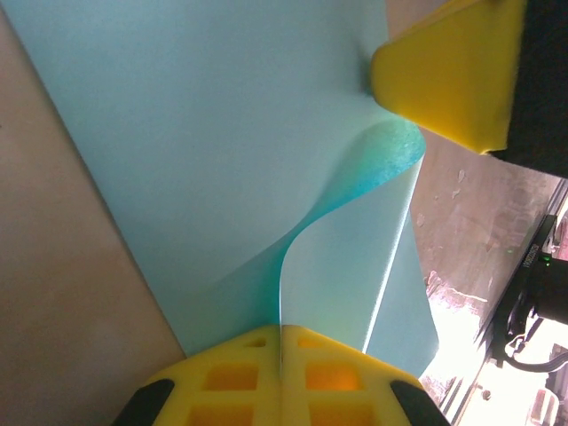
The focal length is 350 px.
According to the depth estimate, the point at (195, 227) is 73 mm from the camera.
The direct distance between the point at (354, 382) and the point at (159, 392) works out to 37 mm.
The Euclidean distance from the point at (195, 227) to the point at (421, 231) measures 116 mm.
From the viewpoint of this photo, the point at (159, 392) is 60 mm away.
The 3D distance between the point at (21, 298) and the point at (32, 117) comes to 27 mm.
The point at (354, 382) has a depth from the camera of 70 mm.
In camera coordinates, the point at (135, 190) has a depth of 63 mm.
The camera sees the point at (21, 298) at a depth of 53 mm.
